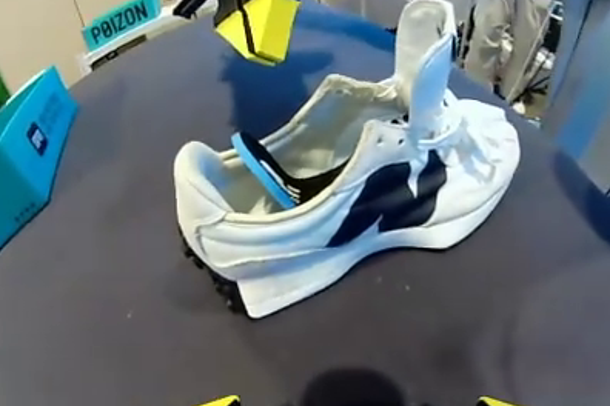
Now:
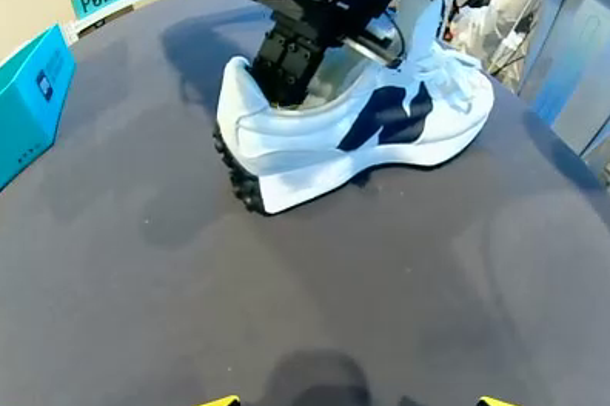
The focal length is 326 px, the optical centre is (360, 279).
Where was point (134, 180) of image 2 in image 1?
[122, 262]
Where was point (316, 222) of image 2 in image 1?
[309, 327]
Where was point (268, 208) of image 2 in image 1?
[252, 313]
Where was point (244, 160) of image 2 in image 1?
[215, 267]
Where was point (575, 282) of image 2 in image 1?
[607, 375]
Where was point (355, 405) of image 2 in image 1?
out of view
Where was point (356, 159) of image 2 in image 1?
[352, 251]
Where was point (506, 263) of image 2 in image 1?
[529, 366]
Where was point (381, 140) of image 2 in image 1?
[382, 229]
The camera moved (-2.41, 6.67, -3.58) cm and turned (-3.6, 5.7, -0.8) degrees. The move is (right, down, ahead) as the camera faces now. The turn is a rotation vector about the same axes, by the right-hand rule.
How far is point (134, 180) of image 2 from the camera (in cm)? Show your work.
Same point in image 1: (122, 262)
Lens distortion: too large to triangulate
Depth: about 26.8 cm
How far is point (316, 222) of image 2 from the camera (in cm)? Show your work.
Same point in image 1: (309, 327)
Lens distortion: small
Without the rotation = (309, 327) rotated by (3.6, -5.7, 0.8) degrees = (275, 306)
Disparity in y = 306 - 222 = 84 px
Pixels from centre = 306 - 279 = 27 px
Depth = (focal length * move down - pixels from centre * move ahead) / disparity = (326 * 6.67 - 27 * (-3.58)) / 84 = (2174.42 - (-96.66)) / 84 = 2271.08 / 84 = 27.0 cm
